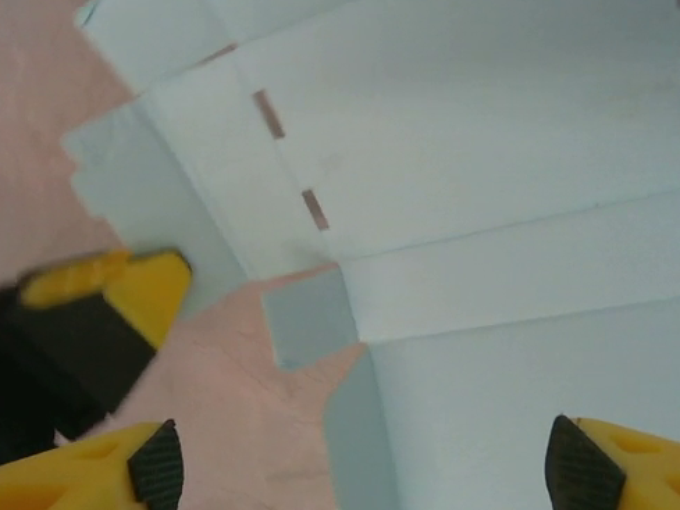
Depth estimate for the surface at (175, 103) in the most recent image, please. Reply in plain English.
Close to 216 millimeters.

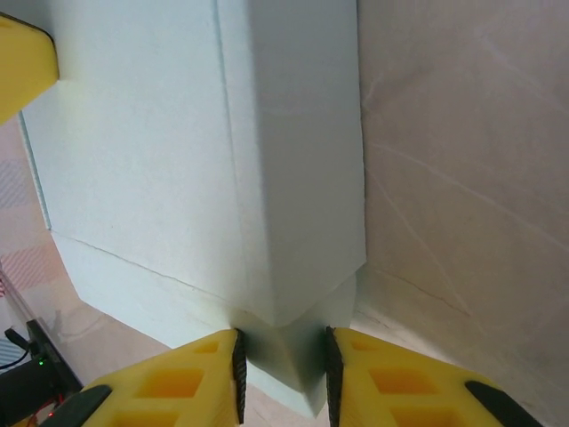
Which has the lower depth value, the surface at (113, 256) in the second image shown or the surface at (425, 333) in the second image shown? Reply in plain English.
Closer: the surface at (425, 333) in the second image shown

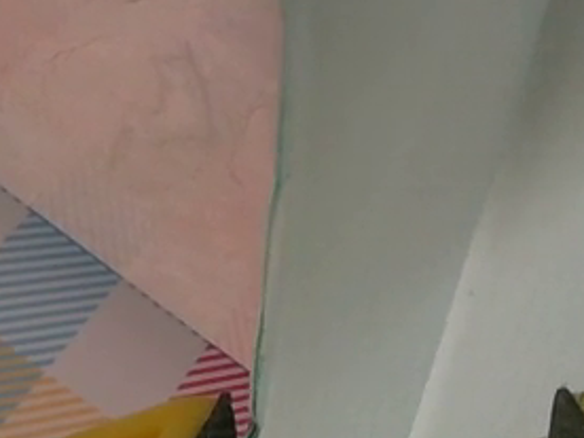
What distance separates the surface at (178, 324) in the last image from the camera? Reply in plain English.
Looks like 687 millimeters.

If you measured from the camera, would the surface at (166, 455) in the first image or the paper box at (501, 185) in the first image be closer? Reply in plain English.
The surface at (166, 455) in the first image is closer.

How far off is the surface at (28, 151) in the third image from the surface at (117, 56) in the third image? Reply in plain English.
Approximately 184 millimeters.

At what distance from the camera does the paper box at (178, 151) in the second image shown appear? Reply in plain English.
87 millimeters, roughly.

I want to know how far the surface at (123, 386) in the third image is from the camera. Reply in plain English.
I'd say 662 millimeters.

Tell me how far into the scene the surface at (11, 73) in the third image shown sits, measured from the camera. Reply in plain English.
I'd estimate 442 millimeters.

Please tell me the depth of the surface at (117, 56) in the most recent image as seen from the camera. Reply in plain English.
Somewhere near 363 millimeters.

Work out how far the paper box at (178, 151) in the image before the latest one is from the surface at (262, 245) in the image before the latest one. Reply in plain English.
Roughly 33 millimeters.

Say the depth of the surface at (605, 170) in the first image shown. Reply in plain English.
Around 204 millimeters.

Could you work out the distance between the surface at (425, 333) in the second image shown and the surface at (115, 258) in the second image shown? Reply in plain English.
That's roughly 111 millimeters.

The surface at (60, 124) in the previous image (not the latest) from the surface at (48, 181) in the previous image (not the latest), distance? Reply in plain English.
36 millimeters or so.

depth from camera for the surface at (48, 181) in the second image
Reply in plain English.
About 151 millimeters.

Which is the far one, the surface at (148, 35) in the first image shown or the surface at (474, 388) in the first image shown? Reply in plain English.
The surface at (474, 388) in the first image shown is more distant.

